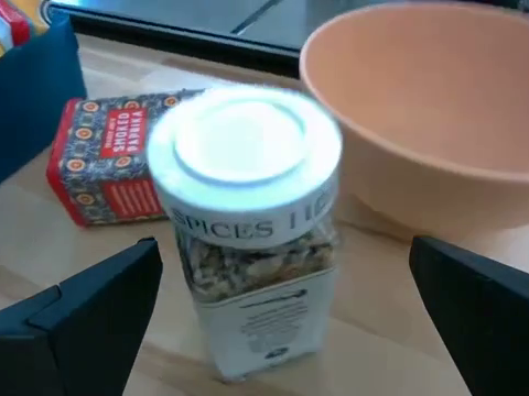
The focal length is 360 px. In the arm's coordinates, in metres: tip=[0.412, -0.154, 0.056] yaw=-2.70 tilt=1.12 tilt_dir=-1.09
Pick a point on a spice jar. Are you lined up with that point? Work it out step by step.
Spice jar: at (247, 232)
Spot straight below the gripper: (295, 257)
Gap right in the picture ≈ -0.010 m
Gap up in the picture ≈ -0.017 m (measured parallel to the ground, though from here the point appears above the landing spot)
Picture right, in the arm's axes = (cos(yaw), sin(yaw)) = (cos(-2.70), sin(-2.70)) = (-0.904, -0.427)
Picture up, in the arm's axes = (-sin(yaw), cos(yaw)) = (0.427, -0.904)
Move = gap right × picture right + gap up × picture up = -0.010 × (-0.904, -0.427) + (-0.017) × (0.427, -0.904) = (0.002, 0.020) m
Goal = tip + move = (0.412, -0.154) + (0.002, 0.020) = (0.414, -0.134) m
Length of the move = √(0.002² + 0.020²) = 0.02010 m
Lined up (within 0.02 m)? 0.02010 ≥ 0.02, so no
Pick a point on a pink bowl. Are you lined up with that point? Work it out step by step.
Pink bowl: at (462, 100)
Spot straight below the gripper: (295, 257)
Gap right in the picture ≈ 0.109 m
Gap up in the picture ≈ 0.128 m
Picture right, in the arm's axes = (cos(yaw), sin(yaw)) = (cos(-2.70), sin(-2.70)) = (-0.904, -0.427)
Picture up, in the arm's axes = (-sin(yaw), cos(yaw)) = (0.427, -0.904)
Move = gap right × picture right + gap up × picture up = 0.109 × (-0.904, -0.427) + 0.128 × (0.427, -0.904) = (-0.044, -0.162) m
Goal = tip + move = (0.412, -0.154) + (-0.044, -0.162) = (0.368, -0.316) m
Length of the move = √((-0.044)² + (-0.162)²) = 0.168 m
Lined up (within 0.02 m)? 0.168 ≥ 0.02, so no
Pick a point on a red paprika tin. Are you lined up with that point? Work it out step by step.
Red paprika tin: at (110, 155)
Spot straight below the gripper: (295, 257)
Gap right in the picture ≈ -0.086 m
Gap up in the picture ≈ 0.075 m
Picture right, in the arm's axes = (cos(yaw), sin(yaw)) = (cos(-2.70), sin(-2.70)) = (-0.904, -0.427)
Picture up, in the arm's axes = (-sin(yaw), cos(yaw)) = (0.427, -0.904)
Move = gap right × picture right + gap up × picture up = -0.086 × (-0.904, -0.427) + 0.075 × (0.427, -0.904) = (0.110, -0.031) m
Goal = tip + move = (0.412, -0.154) + (0.110, -0.031) = (0.522, -0.185) m
Length of the move = √(0.110² + (-0.031)²) = 0.114 m
Lined up (within 0.02 m)? 0.114 ≥ 0.02, so no
